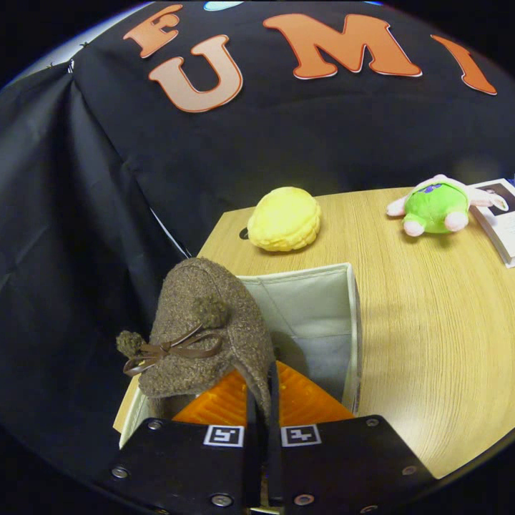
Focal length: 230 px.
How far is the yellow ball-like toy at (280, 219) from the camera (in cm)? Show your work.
Actual span ~ 14.6 cm
Opposite edges: (249, 219), (320, 219)
Span in pixels = 320 - 249 = 71 px
Distance = focal length * actual span / span in pixels = 230 * 14.6 / 71 = 47.3 cm
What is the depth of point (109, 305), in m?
0.70
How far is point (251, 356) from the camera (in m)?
0.12
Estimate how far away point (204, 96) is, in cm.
50.8
